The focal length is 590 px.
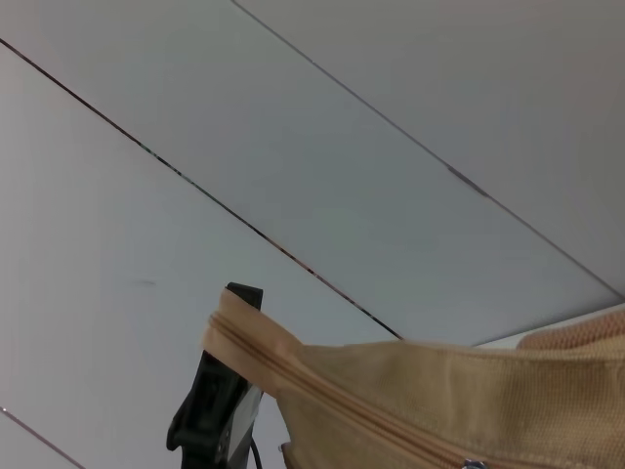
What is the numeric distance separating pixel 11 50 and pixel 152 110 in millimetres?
276

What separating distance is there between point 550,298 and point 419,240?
15.5 centimetres

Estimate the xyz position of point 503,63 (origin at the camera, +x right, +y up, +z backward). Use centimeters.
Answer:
(14.0, 13.2, -45.4)

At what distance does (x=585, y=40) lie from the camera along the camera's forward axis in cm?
40.8

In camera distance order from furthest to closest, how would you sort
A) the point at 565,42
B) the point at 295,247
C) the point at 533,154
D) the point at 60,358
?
the point at 295,247 > the point at 60,358 > the point at 533,154 > the point at 565,42

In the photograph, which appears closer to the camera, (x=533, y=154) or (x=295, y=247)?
(x=533, y=154)

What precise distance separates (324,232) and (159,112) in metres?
0.274

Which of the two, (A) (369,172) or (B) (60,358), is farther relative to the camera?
(B) (60,358)

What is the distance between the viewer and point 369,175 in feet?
2.138

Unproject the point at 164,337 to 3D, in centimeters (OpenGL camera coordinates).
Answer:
(-21.7, -14.3, -83.2)

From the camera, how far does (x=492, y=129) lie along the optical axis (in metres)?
0.509

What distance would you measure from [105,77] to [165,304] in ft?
1.055

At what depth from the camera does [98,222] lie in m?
0.855

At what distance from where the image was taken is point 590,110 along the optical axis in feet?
1.466

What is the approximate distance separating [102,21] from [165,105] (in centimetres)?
12.1

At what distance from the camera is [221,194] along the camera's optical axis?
886 millimetres

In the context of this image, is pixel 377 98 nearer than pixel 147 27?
Yes

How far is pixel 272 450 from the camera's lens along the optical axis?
0.830 meters

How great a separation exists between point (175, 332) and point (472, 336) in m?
0.412

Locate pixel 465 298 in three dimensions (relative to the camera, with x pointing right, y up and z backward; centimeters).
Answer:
(18.2, -7.8, -73.8)

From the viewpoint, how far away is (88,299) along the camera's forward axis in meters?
0.820

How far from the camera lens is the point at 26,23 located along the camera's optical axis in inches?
32.15

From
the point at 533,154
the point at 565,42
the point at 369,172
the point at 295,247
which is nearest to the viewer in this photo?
the point at 565,42
